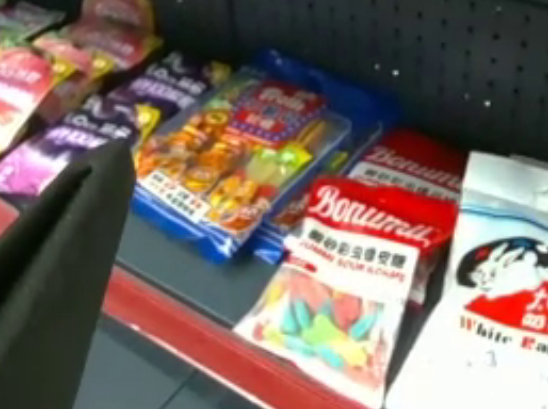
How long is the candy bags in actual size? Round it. 7in
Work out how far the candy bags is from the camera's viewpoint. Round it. 22in
